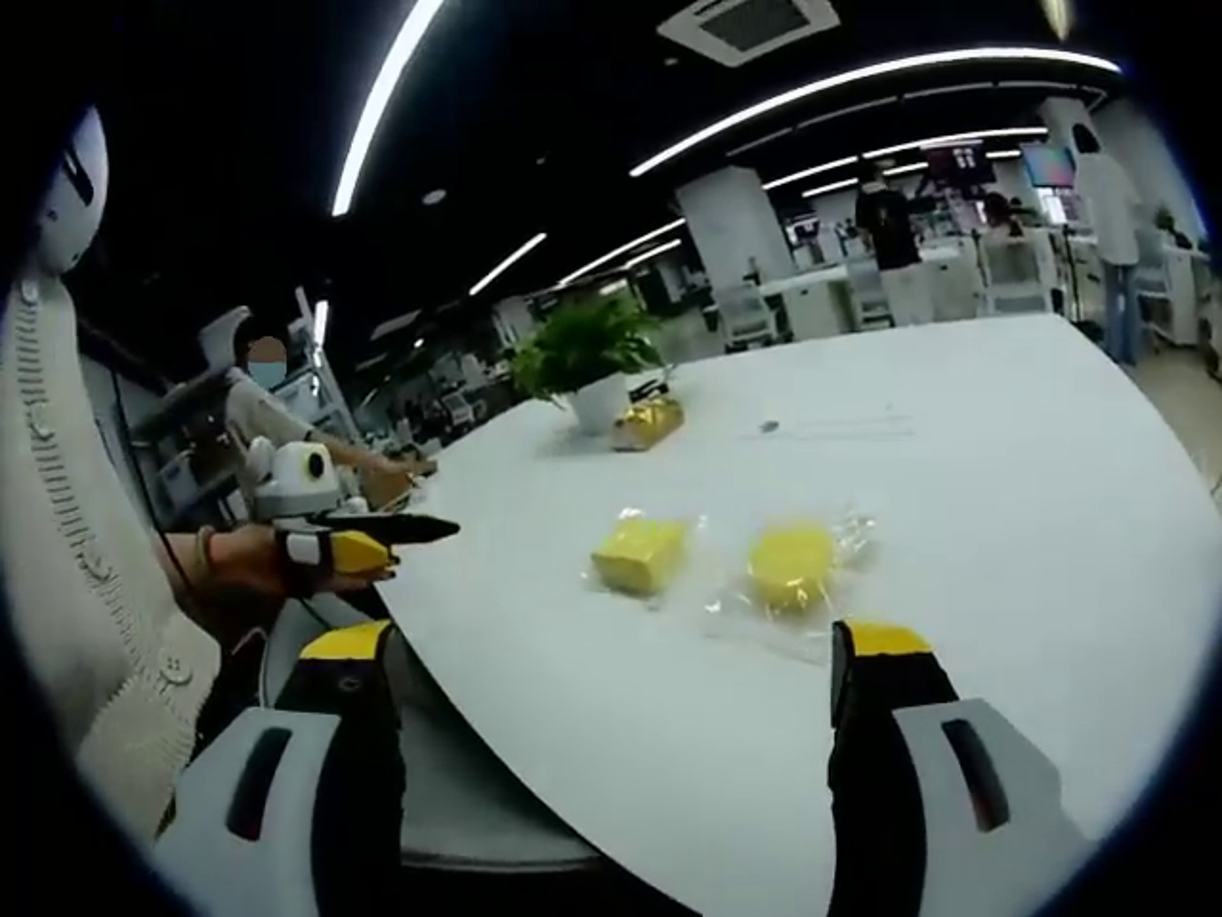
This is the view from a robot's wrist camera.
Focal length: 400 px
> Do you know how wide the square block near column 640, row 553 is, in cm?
My estimate is 8.7cm.
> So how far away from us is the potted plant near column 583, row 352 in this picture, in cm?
About 88.4cm.
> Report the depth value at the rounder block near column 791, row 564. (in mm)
Approximately 297mm.
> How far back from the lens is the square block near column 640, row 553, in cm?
The depth is 39.4cm.
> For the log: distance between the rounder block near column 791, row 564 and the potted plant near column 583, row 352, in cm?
About 70.0cm apart.
